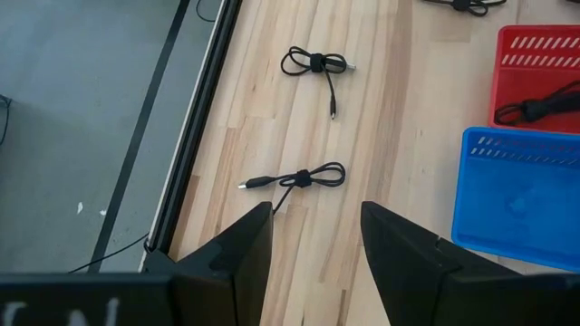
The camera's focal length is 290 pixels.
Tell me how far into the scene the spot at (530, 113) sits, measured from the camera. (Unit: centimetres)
It's roughly 30.7 centimetres from the lens.
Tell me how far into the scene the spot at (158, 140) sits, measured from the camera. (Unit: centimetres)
It's roughly 150.1 centimetres from the lens.
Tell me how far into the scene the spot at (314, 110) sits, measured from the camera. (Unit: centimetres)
It's roughly 39.6 centimetres from the lens.
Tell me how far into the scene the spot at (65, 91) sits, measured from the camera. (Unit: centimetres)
It's roughly 179.6 centimetres from the lens.
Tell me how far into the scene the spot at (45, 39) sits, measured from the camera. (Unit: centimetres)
It's roughly 199.5 centimetres from the lens.
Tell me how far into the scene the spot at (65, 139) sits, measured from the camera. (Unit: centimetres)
It's roughly 168.4 centimetres from the lens.
